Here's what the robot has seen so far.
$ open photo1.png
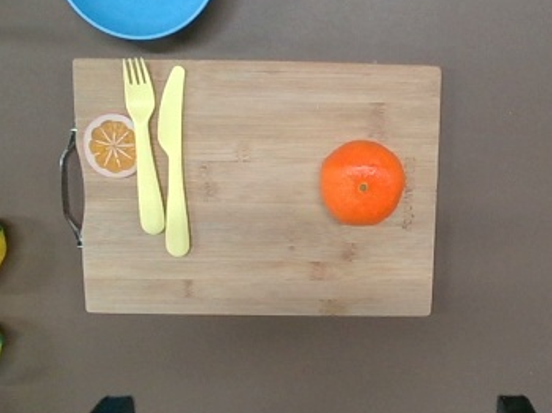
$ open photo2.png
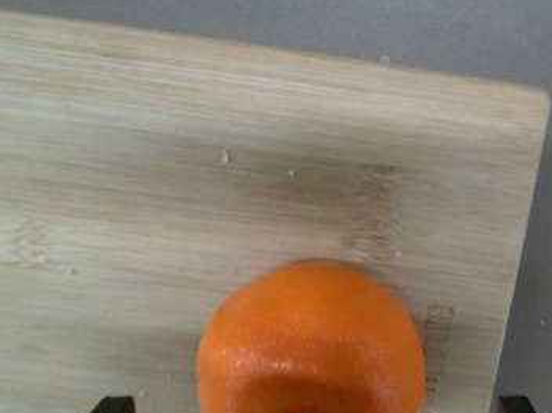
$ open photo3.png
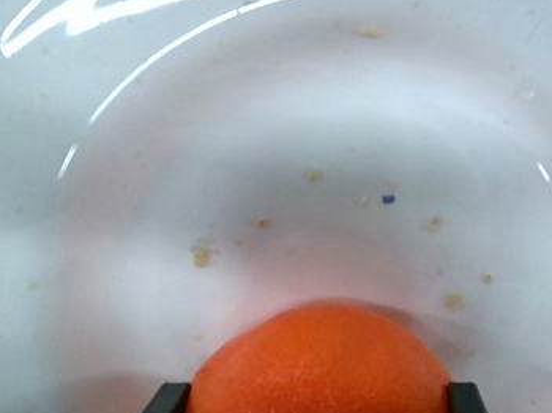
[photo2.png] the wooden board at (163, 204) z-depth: 226 millimeters
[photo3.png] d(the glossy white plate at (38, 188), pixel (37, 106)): 21 millimeters
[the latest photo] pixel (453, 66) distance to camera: 147 millimeters
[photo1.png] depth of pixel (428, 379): 602 millimeters
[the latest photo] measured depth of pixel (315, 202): 167 millimeters
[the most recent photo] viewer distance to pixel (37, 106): 146 millimeters
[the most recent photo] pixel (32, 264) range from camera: 162 millimeters
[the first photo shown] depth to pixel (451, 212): 567 millimeters
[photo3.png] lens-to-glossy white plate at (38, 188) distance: 155 millimeters
